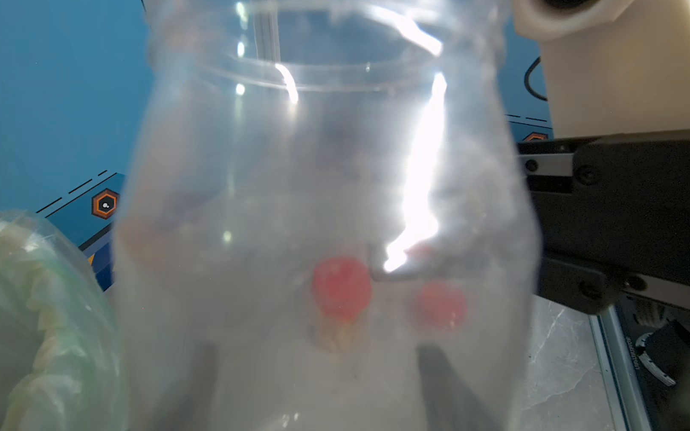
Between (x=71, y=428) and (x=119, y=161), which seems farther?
(x=119, y=161)

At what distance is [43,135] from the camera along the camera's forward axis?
13.04 inches

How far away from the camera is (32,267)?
0.429 ft

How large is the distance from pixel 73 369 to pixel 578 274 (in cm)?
21.5

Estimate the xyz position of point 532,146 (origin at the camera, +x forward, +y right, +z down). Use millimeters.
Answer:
(155, 95, -33)

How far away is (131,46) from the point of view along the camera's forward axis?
0.402 meters

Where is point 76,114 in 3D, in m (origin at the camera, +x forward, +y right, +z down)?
(0.358, -0.369, -0.130)

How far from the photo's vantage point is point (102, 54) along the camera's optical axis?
37.0 cm

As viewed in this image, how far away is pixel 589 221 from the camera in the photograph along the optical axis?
131 mm

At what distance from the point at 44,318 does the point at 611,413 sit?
0.546 meters

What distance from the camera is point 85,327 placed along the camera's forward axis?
12.2 centimetres

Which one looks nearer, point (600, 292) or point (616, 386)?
point (600, 292)

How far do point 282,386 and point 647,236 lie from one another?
0.218m

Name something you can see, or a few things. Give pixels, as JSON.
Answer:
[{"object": "red lid", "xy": [340, 286]}, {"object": "held jar", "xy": [318, 178]}]

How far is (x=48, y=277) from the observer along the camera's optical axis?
12.7cm

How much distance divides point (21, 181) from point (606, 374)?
78.0 cm

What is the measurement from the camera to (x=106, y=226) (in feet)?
1.428

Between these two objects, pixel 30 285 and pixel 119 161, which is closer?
pixel 30 285
